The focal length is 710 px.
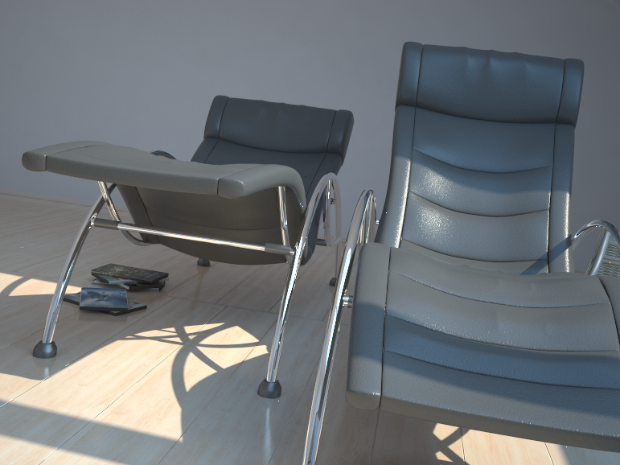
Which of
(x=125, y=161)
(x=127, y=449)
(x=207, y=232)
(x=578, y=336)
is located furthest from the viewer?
(x=207, y=232)

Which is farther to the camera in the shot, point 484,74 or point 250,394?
point 484,74

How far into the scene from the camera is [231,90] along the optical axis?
5462 millimetres

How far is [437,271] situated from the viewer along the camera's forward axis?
1828 mm

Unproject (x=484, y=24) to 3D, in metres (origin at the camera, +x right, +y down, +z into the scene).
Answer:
(1.26, -1.50, 5.11)

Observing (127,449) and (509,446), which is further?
(509,446)

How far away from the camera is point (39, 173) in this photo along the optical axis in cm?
580

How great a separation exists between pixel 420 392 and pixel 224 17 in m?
4.52

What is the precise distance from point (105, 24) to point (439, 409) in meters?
4.96

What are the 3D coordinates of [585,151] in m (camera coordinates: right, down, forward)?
(1.98, -0.58, 5.11)

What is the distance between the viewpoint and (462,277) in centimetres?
183

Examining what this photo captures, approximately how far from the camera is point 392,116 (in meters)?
5.29

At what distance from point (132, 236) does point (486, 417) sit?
176 centimetres

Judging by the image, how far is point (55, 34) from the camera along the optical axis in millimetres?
5627

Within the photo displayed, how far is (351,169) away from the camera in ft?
17.7

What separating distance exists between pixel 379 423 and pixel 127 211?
4.01 metres

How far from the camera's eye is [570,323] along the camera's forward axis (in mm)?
1640

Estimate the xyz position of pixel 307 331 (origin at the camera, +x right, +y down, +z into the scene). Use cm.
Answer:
(-1, 41, 299)

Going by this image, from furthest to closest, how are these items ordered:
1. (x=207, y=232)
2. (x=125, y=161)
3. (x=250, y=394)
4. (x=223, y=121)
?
(x=223, y=121) > (x=207, y=232) > (x=250, y=394) > (x=125, y=161)

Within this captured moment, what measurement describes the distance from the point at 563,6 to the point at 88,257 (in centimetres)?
365

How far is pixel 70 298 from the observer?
9.86 ft

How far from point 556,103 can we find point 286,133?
1345 mm

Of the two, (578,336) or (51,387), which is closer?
(578,336)
